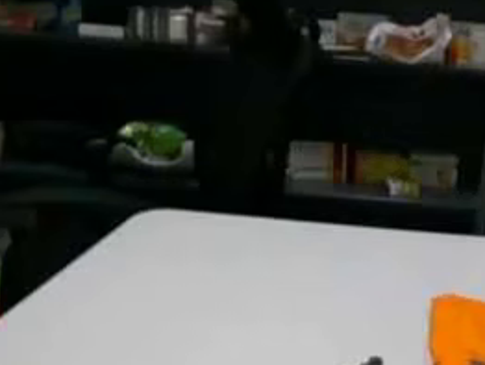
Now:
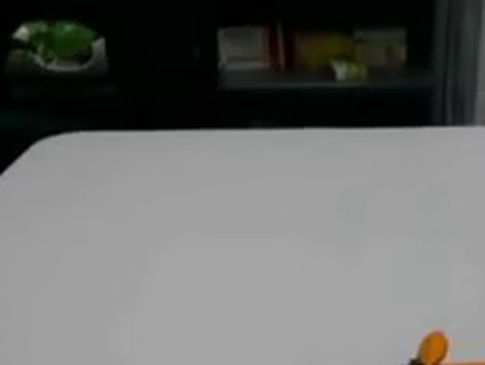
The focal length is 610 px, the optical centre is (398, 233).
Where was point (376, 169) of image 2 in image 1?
[392, 258]
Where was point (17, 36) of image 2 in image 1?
[122, 132]
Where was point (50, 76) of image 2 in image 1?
[144, 168]
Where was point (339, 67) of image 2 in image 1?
[394, 184]
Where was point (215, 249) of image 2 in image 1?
[259, 299]
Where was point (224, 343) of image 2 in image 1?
[254, 360]
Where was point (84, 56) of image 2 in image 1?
[173, 154]
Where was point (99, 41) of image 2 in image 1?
[188, 142]
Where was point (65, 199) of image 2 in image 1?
[155, 254]
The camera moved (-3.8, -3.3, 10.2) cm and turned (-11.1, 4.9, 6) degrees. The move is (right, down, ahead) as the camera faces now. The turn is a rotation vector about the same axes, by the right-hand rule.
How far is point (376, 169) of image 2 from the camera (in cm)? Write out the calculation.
Match in image 1: (392, 258)
Lens distortion: small
With the camera's turn undone = (392, 258) rotated by (11.1, -4.9, -6) degrees = (336, 142)
Shift in x = 336 - 376 = -40 px
Pixels from centre = 336 - 398 = -62 px
Depth = (focal length · move right - pixels from centre · move ahead) / shift = (610 · (-3.8) - (-62) · 10.2) / (-40) = (-2318 - (-632.4)) / (-40) = -1685.6 / (-40) = 42.1 cm
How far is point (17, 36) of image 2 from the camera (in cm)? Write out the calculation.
Match in image 1: (122, 132)
Lens distortion: small
With the camera's turn undone = (122, 132) rotated by (11.1, -4.9, -6) degrees = (24, 33)
Shift in x = 24 - 17 = 7 px, too small to triangulate
Depth ≈ 146.3 cm
